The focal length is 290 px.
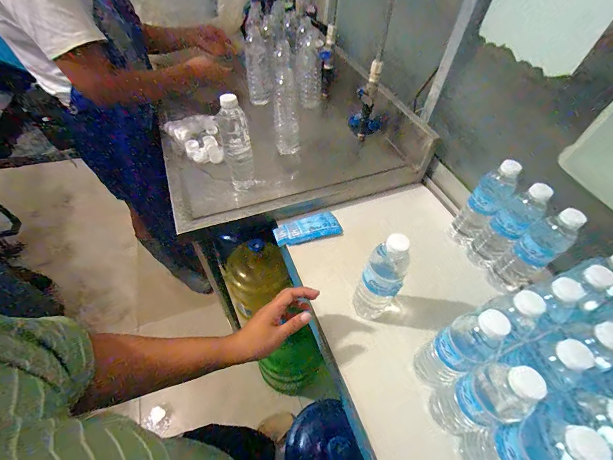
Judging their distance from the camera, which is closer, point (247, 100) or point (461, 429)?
point (461, 429)

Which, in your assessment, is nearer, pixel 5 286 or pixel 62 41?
pixel 62 41

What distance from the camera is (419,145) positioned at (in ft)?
2.356

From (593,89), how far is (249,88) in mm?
782

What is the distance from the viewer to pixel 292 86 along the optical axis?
675 millimetres

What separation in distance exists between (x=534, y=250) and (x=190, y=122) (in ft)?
2.742

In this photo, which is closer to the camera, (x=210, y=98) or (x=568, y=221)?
(x=568, y=221)

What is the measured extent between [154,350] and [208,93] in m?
0.812

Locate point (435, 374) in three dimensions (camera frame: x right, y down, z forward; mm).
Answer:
(212, 237, 478)

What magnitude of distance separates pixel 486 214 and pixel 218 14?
1.211m

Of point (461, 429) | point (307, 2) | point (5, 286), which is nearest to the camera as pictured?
point (461, 429)

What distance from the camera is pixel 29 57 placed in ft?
2.170

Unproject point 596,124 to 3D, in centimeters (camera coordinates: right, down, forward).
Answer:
(43.3, -15.8, 43.5)

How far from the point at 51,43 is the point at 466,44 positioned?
862 mm

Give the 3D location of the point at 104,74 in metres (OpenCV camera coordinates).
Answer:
(-0.521, -0.399, 0.749)

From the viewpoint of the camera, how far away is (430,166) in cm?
73.5

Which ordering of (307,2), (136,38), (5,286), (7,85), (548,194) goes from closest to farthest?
(548,194), (7,85), (136,38), (307,2), (5,286)

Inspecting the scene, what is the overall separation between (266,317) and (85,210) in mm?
1527

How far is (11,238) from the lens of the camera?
4.481 feet

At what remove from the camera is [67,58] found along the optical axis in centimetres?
66.0

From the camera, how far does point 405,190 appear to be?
0.766 metres

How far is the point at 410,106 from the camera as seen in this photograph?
75.0 cm

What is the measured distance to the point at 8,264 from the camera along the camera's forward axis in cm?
133.3
